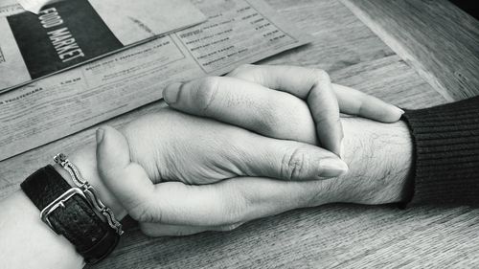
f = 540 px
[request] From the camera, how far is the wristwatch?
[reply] 11.3 in
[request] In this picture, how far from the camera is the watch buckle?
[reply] 11.3 in
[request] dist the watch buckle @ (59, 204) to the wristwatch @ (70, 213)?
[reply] 0.3 in
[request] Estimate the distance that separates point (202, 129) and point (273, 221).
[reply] 2.7 in
